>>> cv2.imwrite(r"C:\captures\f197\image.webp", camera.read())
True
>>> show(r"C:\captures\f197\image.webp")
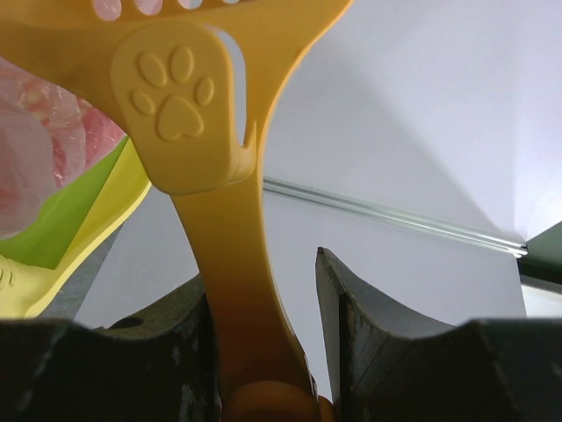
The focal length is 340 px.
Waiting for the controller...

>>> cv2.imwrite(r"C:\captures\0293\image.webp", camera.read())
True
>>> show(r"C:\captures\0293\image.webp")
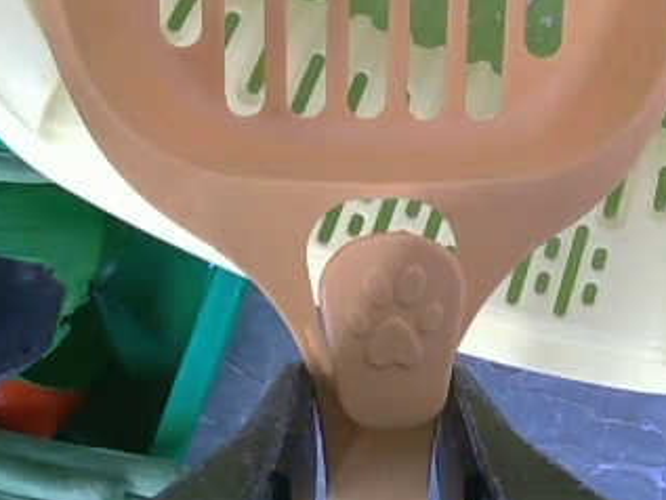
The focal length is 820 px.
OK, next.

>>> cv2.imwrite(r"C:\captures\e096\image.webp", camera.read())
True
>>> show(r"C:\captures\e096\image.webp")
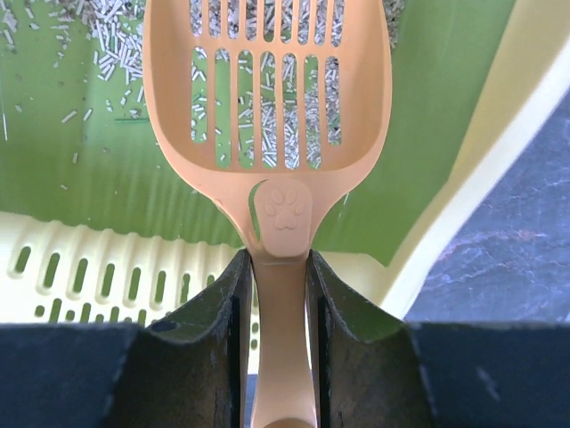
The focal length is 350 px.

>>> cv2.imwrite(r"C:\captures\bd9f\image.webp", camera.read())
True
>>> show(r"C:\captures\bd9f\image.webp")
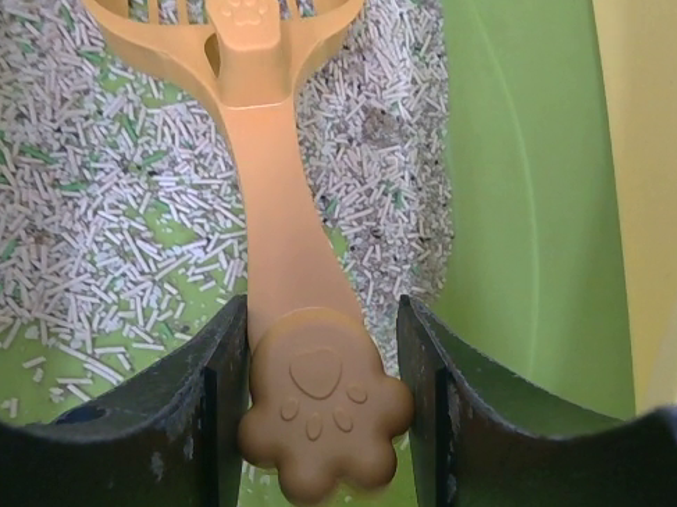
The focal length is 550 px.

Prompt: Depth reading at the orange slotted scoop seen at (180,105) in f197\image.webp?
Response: 2.4 in.

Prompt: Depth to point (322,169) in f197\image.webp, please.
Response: 31.4 in.

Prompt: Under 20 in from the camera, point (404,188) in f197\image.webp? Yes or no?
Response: No.

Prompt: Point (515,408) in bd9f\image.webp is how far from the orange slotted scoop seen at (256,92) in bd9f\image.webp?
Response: 4.5 in.

